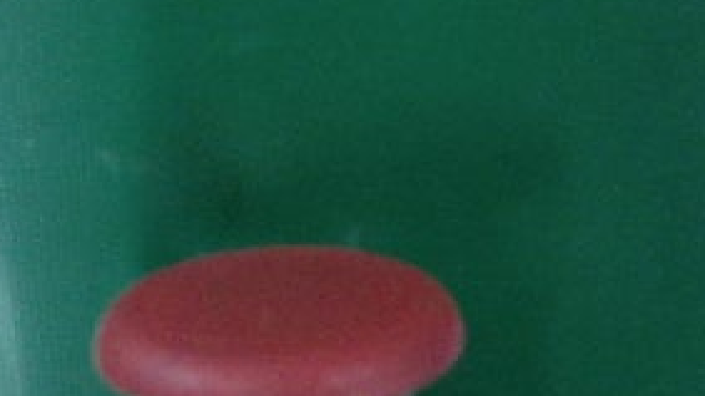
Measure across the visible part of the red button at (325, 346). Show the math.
True span ~ 4.2 cm
Edges: (95, 346), (462, 346)
Span in the image = 462 - 95 = 367 px
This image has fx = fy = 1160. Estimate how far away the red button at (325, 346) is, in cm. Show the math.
Distance = focal length * true span / span in the image = 1160 * 4.2 / 367 = 13.3 cm
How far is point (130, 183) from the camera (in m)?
0.156
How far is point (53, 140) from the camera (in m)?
0.155
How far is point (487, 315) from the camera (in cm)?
16.1
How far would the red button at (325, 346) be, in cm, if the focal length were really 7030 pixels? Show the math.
Distance = focal length * true span / span in the image = 7030 * 4.2 / 367 = 80.5 cm
